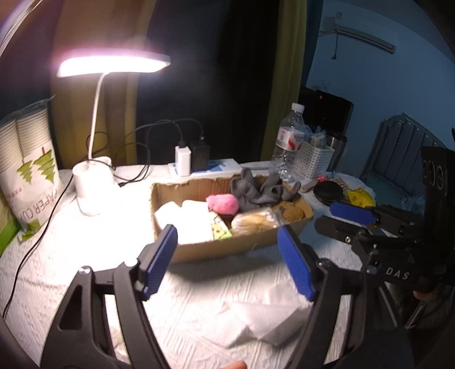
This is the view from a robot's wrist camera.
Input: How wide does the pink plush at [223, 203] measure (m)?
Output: 0.052 metres, roughly.
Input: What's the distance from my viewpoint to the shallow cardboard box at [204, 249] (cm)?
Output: It's about 21.8 centimetres away.
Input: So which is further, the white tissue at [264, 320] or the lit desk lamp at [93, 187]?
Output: Farther: the lit desk lamp
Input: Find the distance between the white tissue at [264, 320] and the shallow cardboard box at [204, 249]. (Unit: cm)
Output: Around 12.1 centimetres, point to point.
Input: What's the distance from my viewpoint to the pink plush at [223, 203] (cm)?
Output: It's roughly 28.0 centimetres from the lens.
